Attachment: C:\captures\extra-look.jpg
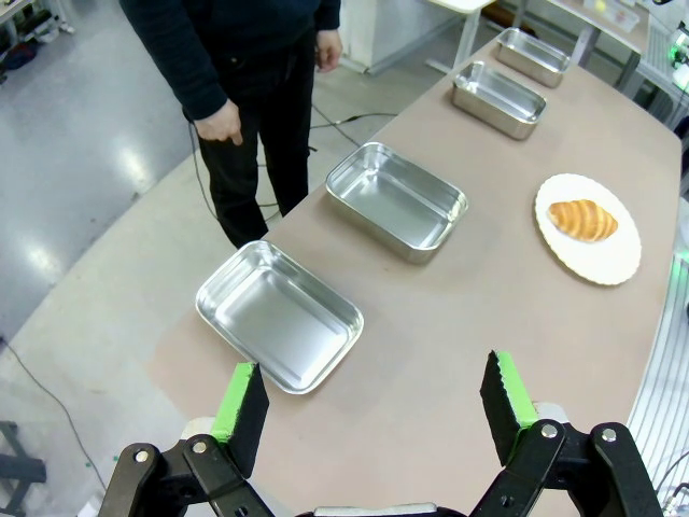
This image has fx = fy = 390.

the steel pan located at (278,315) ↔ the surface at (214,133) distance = 44.9 cm
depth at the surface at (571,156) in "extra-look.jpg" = 67.2 cm
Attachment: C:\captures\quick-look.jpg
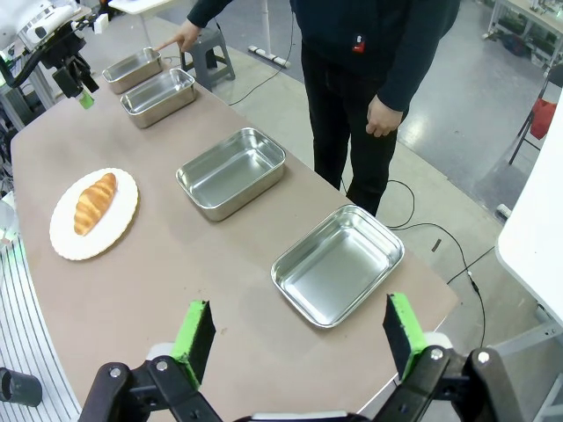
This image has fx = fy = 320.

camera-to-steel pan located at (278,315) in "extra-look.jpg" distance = 50.2 cm
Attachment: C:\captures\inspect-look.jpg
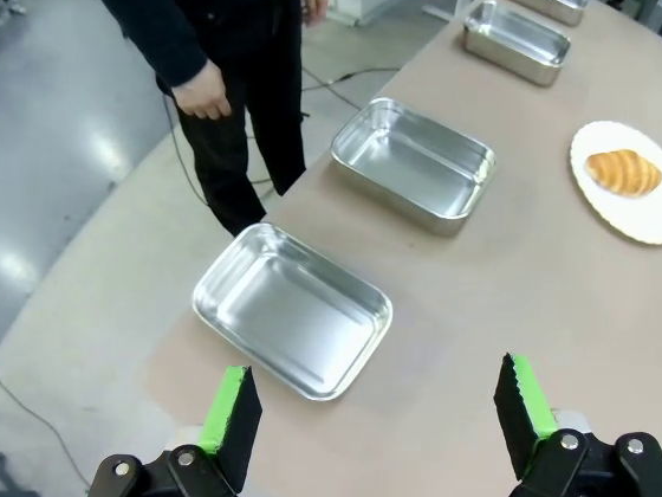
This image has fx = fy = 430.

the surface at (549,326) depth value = 44.8 cm
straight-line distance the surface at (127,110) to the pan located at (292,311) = 189.3 cm
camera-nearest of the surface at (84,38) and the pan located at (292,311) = the pan located at (292,311)
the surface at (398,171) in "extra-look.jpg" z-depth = 58.9 cm
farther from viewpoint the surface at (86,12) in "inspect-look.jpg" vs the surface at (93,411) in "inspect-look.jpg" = the surface at (86,12) in "inspect-look.jpg"
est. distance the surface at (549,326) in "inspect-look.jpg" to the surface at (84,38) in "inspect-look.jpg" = 300.5 cm
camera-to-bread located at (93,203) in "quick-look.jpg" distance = 55.2 cm
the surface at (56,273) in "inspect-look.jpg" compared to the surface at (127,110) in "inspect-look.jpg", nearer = the surface at (56,273) in "inspect-look.jpg"
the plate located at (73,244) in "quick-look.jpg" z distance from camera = 53.9 cm
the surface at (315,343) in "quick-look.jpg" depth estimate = 44.0 cm
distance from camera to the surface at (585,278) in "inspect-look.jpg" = 47.2 cm
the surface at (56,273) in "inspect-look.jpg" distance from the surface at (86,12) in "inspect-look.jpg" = 212.7 cm
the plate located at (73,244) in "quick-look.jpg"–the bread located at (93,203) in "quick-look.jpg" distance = 9.4 cm
